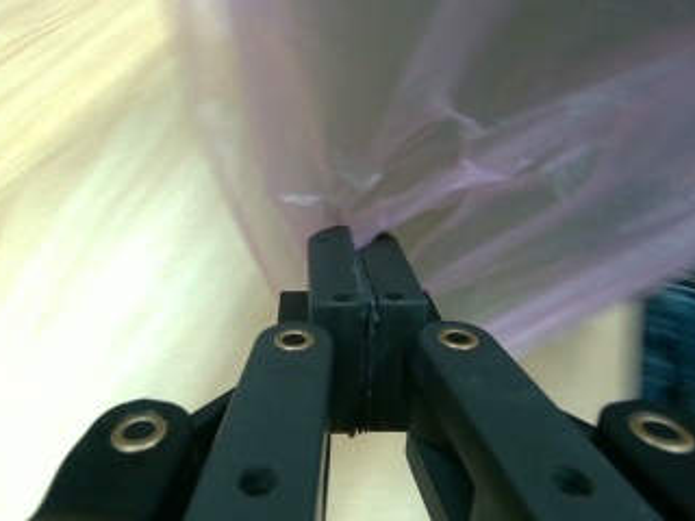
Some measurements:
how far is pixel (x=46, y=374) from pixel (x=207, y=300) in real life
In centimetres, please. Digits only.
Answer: 6.0
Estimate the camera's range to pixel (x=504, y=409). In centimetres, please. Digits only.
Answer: 6.3
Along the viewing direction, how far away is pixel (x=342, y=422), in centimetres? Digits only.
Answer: 8.6
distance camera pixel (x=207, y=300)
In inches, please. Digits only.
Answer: 7.0
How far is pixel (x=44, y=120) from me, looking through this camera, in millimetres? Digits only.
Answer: 218
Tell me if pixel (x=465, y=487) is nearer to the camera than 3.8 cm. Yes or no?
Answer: no
